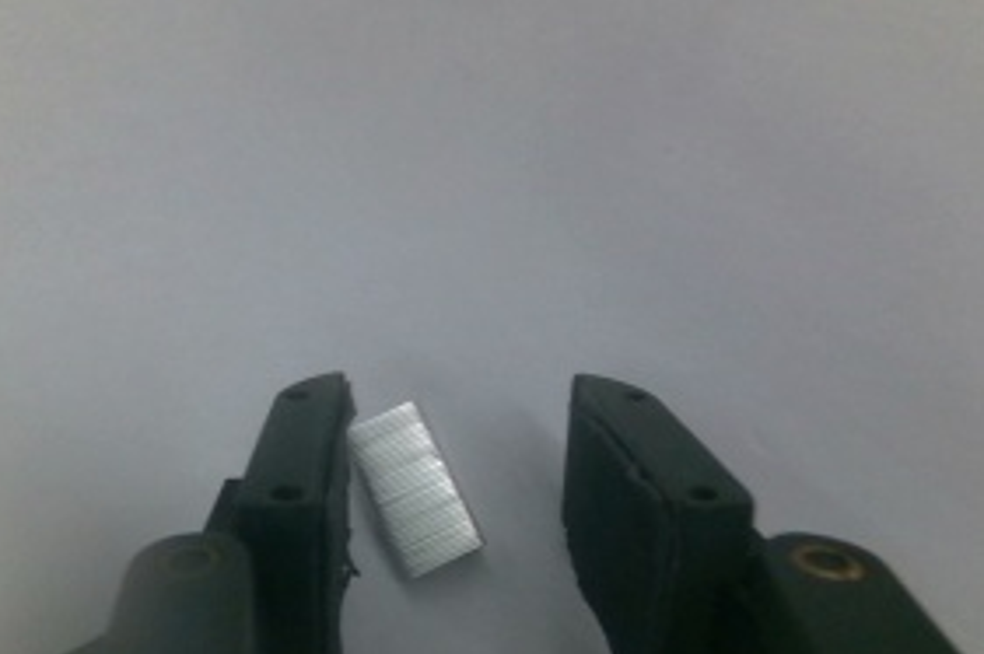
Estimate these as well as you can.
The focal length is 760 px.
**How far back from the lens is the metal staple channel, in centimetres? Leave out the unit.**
11.9

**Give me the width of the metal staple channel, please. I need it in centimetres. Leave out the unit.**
1.2

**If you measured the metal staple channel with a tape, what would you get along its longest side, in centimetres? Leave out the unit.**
2.5

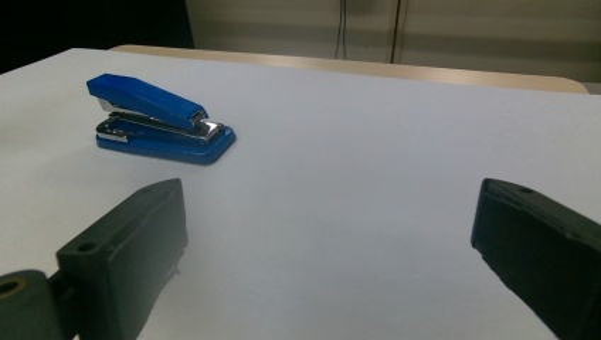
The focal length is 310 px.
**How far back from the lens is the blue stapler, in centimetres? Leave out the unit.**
27.1

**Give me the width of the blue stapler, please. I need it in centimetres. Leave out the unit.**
5.8

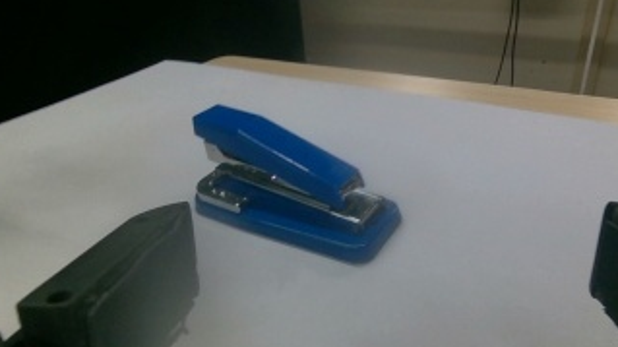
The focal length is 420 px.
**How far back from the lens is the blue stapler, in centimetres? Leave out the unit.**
24.6

